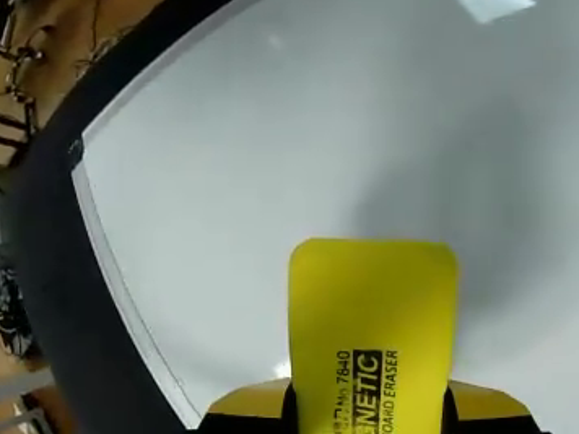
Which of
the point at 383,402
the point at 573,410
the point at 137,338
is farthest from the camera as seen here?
the point at 137,338

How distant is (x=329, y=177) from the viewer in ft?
0.56

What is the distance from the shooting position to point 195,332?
0.19 metres

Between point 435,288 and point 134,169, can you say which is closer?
point 435,288

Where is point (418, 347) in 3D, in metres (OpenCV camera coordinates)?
(0.033, 0.034, 0.081)

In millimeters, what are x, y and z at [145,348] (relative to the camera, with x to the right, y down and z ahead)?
(-100, 83, 202)

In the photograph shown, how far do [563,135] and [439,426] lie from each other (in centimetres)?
15.8

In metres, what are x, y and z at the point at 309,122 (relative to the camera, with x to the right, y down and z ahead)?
(0.009, -0.050, 0.178)

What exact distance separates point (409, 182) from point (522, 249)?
67mm

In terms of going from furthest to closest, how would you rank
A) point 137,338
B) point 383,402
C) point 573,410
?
point 137,338, point 573,410, point 383,402

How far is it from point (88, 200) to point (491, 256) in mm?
265

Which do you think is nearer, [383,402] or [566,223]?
[383,402]

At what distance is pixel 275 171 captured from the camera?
18.1 cm

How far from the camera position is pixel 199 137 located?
0.20 metres

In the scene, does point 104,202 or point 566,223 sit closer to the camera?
point 566,223

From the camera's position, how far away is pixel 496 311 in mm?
141

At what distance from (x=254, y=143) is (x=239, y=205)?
34mm

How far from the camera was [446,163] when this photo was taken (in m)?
0.15

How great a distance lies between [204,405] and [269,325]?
0.07 m

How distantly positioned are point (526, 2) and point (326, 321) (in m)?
0.22

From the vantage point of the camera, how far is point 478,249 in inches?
5.76

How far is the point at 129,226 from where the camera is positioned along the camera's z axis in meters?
0.21

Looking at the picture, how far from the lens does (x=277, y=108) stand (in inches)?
7.25
